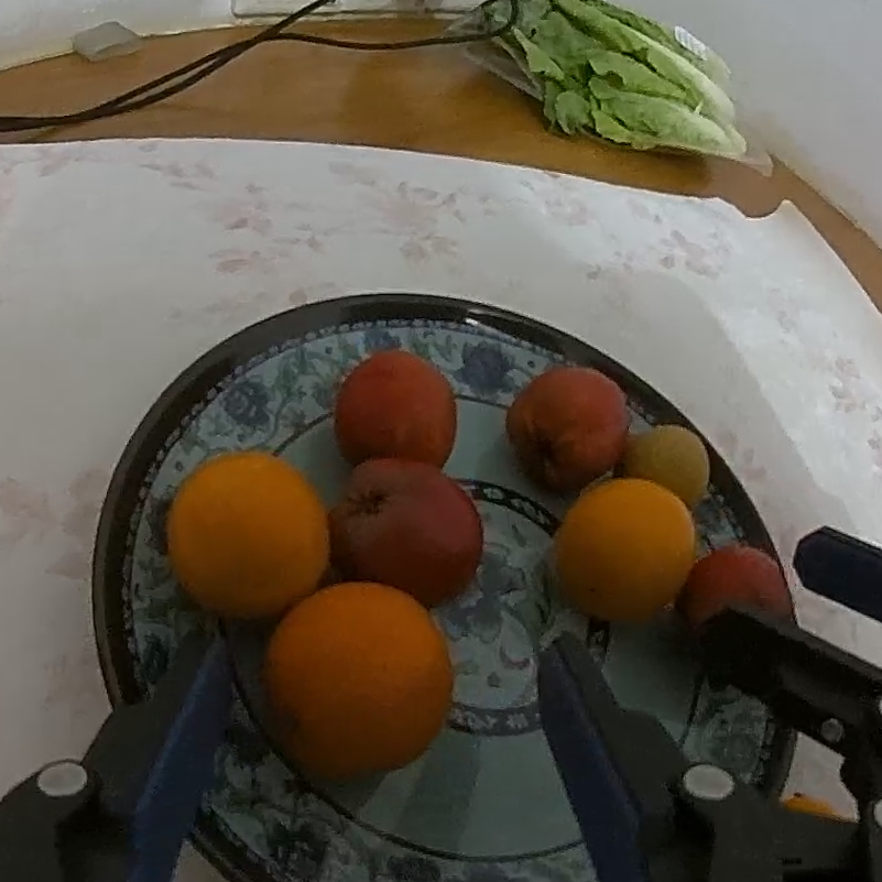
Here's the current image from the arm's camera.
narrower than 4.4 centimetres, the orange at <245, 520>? yes
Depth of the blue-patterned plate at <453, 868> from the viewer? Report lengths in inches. about 4.6 inches
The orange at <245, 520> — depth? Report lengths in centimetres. about 12.0 centimetres
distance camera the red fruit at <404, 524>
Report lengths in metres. about 0.130 metres
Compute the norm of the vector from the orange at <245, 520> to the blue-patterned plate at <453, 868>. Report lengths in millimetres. about 80 millimetres
